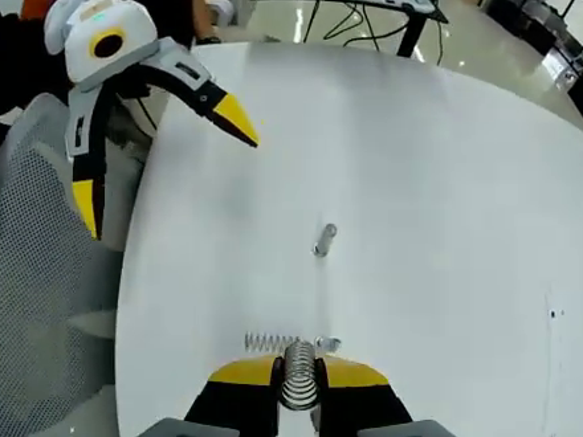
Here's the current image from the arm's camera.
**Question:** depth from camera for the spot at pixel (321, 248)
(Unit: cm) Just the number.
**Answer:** 27.1

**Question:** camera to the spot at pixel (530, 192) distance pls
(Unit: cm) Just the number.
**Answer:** 34.6

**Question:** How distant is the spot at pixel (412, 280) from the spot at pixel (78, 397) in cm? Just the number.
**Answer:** 39.2

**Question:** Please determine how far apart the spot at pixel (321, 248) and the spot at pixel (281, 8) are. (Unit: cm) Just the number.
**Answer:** 231.9

